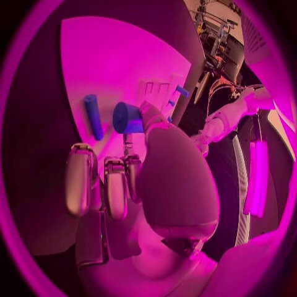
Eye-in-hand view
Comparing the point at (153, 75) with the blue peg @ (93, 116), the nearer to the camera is the blue peg @ (93, 116).
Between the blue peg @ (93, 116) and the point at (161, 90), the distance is 0.141 m.
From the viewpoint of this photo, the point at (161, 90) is 0.161 m away.
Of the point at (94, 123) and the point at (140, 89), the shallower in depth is the point at (94, 123).
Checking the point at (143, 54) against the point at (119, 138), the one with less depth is the point at (143, 54).
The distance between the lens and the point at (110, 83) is 0.087 m.
